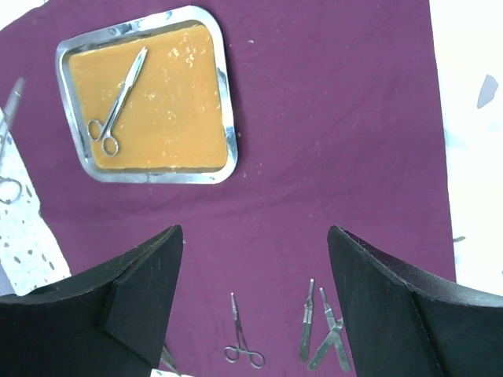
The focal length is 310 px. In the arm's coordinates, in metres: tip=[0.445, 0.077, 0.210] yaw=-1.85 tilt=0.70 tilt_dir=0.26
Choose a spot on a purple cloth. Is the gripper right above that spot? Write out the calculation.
Purple cloth: at (334, 86)
Spot straight below the gripper: (330, 161)
Gap right in the picture ~ -0.001 m
Gap up in the picture ~ 0.073 m
Picture right, in the arm's axes = (cos(yaw), sin(yaw)) = (cos(-1.85), sin(-1.85)) = (-0.276, -0.961)
Picture up, in the arm's axes = (-sin(yaw), cos(yaw)) = (0.961, -0.276)
Move = gap right * picture right + gap up * picture up = -0.001 * (-0.276, -0.961) + 0.073 * (0.961, -0.276) = (0.070, -0.019) m
Goal = tip + move = (0.445, 0.077) + (0.070, -0.019) = (0.515, 0.058) m
Length of the move = sqrt(0.070**2 + (-0.019)**2) = 0.073 m
Lined up (within 0.02 m)? 0.073 >= 0.02, so no
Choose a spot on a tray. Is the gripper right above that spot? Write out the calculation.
Tray: at (174, 20)
Spot straight below the gripper: (330, 161)
Gap right in the picture ~ -0.170 m
Gap up in the picture ~ 0.142 m
Picture right, in the arm's axes = (cos(yaw), sin(yaw)) = (cos(-1.85), sin(-1.85)) = (-0.276, -0.961)
Picture up, in the arm's axes = (-sin(yaw), cos(yaw)) = (0.961, -0.276)
Move = gap right * picture right + gap up * picture up = -0.170 * (-0.276, -0.961) + 0.142 * (0.961, -0.276) = (0.183, 0.124) m
Goal = tip + move = (0.445, 0.077) + (0.183, 0.124) = (0.628, 0.201) m
Length of the move = sqrt(0.183**2 + 0.124**2) = 0.221 m
Lined up (within 0.02 m)? 0.221 >= 0.02, so no
